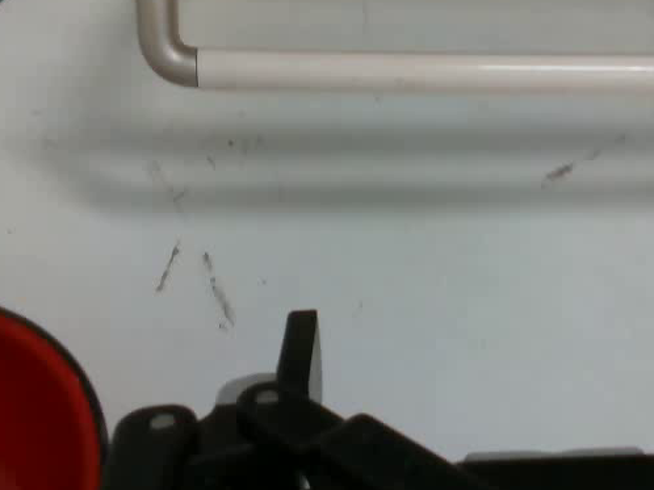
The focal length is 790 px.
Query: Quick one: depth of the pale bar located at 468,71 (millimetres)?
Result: It's about 307 millimetres away.
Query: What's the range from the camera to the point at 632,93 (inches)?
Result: 12.3 inches.
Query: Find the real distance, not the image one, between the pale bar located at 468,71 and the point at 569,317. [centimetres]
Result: Straight line: 14.0 centimetres.
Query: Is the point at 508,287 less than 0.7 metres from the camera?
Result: Yes
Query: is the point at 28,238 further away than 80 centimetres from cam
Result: No
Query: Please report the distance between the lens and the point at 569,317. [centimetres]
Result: It's roughly 37.9 centimetres from the lens.
